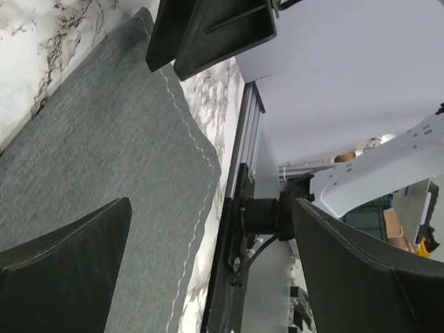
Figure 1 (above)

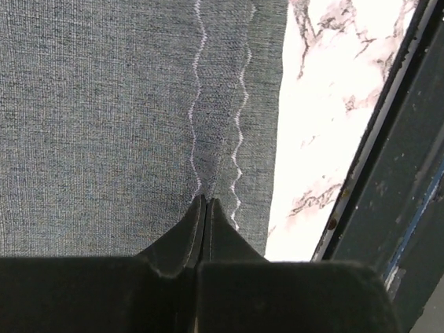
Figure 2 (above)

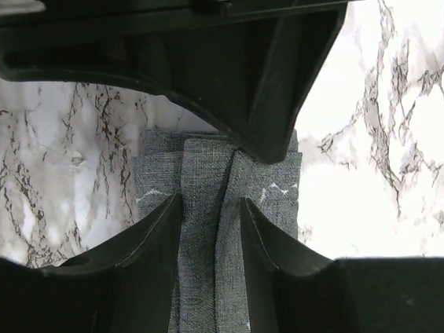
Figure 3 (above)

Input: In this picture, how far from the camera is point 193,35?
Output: 9.3 cm
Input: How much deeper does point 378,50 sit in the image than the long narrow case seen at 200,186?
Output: 6.5 cm
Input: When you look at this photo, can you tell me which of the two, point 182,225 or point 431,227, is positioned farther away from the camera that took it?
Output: point 431,227
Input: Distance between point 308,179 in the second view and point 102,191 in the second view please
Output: 12.9 cm
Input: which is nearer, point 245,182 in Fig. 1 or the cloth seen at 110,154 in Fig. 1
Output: the cloth seen at 110,154 in Fig. 1
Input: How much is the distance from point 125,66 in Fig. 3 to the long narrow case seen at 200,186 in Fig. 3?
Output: 7.7 cm
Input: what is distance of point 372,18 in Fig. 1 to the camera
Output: 54.1 cm
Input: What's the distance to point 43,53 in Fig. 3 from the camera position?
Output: 7.1 cm
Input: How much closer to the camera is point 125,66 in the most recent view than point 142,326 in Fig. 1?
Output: 19.2 cm
